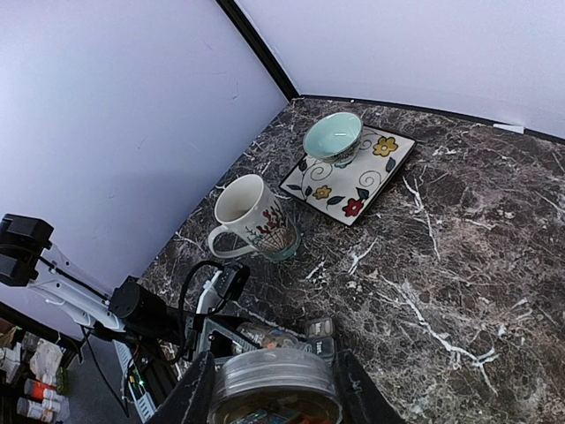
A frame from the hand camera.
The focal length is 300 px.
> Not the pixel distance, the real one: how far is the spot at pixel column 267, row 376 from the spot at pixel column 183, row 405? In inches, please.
I get 1.0 inches.
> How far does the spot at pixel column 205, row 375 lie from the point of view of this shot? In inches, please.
The camera is 3.1 inches from the spot at pixel column 205, row 375.
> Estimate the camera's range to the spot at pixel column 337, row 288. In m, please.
Maybe 0.435 metres.
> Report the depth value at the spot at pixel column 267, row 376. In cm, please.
Roughly 7.5 centimetres.
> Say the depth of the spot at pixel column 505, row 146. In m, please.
That's 0.394 metres.
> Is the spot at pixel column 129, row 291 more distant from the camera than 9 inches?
Yes
